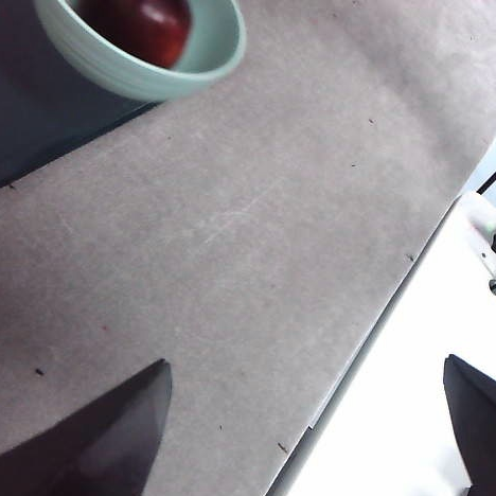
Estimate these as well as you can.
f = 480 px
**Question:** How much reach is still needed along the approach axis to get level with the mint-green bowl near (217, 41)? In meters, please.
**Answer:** roughly 0.282m

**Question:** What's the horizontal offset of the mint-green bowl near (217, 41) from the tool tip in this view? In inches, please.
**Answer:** left by 2.7in

